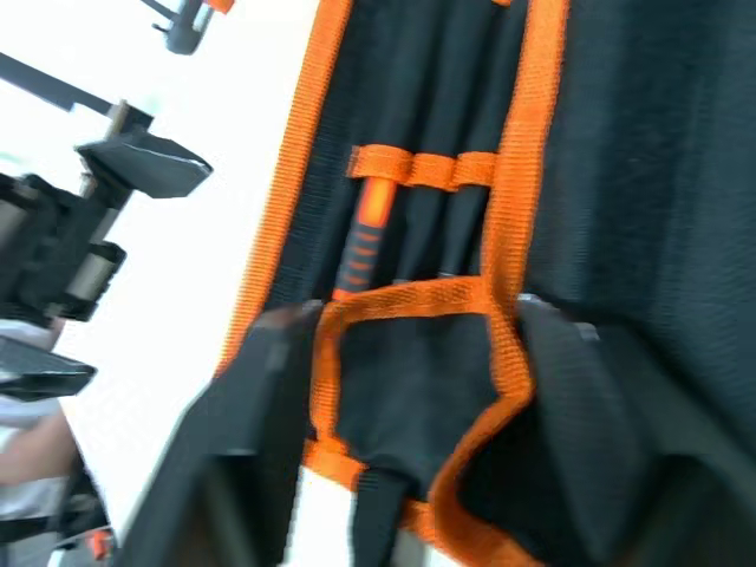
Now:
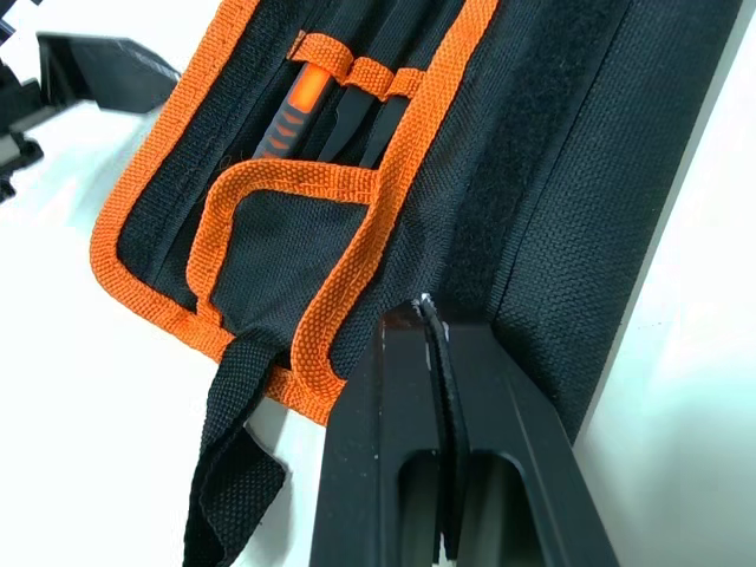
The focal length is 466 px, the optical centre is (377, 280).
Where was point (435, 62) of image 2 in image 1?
[505, 163]
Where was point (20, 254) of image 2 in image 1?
[157, 396]
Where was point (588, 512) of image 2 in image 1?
on the gripper
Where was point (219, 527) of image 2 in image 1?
out of view
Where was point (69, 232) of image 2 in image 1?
[192, 370]
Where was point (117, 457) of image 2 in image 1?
out of view
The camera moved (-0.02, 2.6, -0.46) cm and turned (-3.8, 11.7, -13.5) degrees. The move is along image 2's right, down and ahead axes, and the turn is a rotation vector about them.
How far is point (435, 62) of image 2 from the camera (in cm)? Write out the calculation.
Same point in image 1: (505, 163)
Lens distortion: small
Without the rotation = (505, 163) rotated by (3.8, -11.7, 13.5) degrees = (435, 157)
Parallax in y = 157 − 62 = 95 px
Pixels from centre = 157 − 280 = -123 px
Depth = (focal length × move down − pixels from centre × move ahead) ÷ parallax = (466 × 2.6 − (-123) × (-0.46)) ÷ 95 = (1211.6 − 56.58) ÷ 95 = 1155.02 ÷ 95 = 12.2 cm
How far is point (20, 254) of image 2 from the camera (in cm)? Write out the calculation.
Same point in image 1: (157, 396)
Lens distortion: small
Without the rotation = (157, 396) rotated by (3.8, -11.7, 13.5) degrees = (9, 304)
Parallax in y = 304 − 254 = 50 px
Pixels from centre = 304 − 280 = 24 px
Depth = (focal length × move down − pixels from centre × move ahead) ÷ parallax = (466 × 2.6 − 24 × (-0.46)) ÷ 50 = (1211.6 − (-11.04)) ÷ 50 = 1222.64 ÷ 50 = 24.5 cm
